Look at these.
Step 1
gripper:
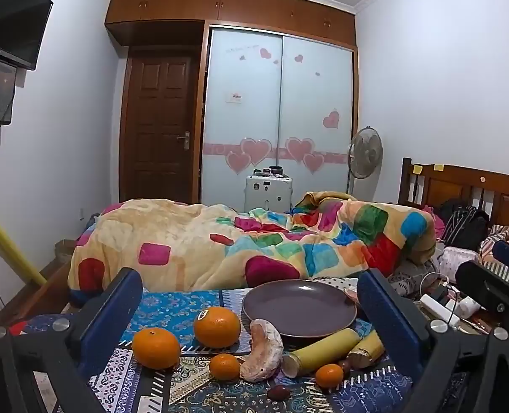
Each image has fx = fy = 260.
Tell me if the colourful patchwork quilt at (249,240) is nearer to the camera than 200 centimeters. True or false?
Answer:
true
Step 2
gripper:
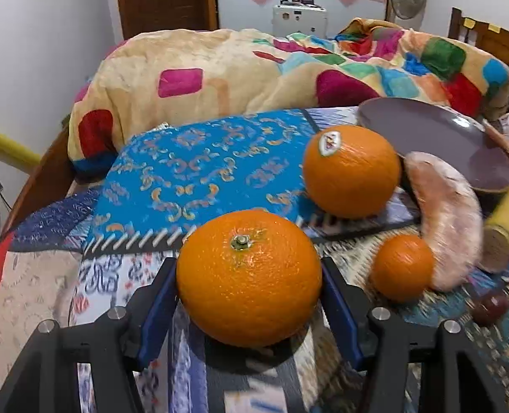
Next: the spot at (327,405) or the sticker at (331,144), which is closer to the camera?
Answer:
spot at (327,405)
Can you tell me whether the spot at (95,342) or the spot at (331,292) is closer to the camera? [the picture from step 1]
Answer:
spot at (95,342)
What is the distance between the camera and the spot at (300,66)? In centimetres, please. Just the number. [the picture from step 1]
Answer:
216.6
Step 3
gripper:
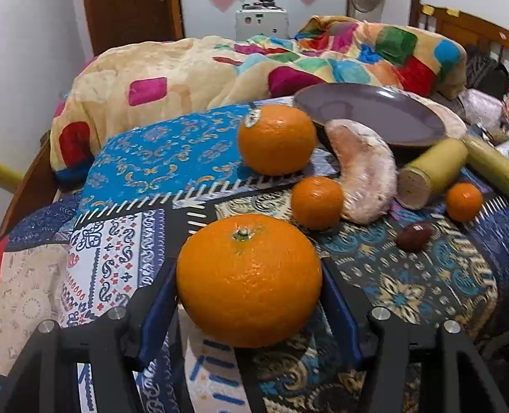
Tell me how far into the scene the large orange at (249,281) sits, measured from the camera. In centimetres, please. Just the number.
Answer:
8.5
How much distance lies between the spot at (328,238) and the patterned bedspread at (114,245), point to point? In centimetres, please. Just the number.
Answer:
15.1
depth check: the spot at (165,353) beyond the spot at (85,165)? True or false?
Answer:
false
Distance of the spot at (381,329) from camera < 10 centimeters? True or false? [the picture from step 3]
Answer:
true
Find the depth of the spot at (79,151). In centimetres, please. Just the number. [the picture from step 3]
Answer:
49.6
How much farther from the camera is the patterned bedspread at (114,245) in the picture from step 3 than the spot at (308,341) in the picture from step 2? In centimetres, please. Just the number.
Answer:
5.8
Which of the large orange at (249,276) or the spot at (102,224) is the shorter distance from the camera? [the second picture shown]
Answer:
large orange at (249,276)
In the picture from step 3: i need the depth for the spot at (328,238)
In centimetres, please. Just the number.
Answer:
16.7
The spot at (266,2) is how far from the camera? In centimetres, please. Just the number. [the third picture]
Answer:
141.7
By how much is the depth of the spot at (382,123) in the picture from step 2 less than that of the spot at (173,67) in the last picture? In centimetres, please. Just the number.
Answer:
31.2
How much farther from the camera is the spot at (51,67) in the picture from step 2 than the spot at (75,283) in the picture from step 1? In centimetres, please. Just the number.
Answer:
40.3
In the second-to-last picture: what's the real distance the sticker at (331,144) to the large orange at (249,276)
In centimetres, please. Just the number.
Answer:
9.6
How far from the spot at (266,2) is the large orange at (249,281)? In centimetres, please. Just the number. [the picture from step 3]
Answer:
198.2
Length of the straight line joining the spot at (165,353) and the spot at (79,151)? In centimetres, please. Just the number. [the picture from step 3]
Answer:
56.6
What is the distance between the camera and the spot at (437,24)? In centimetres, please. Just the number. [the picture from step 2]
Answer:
112.1
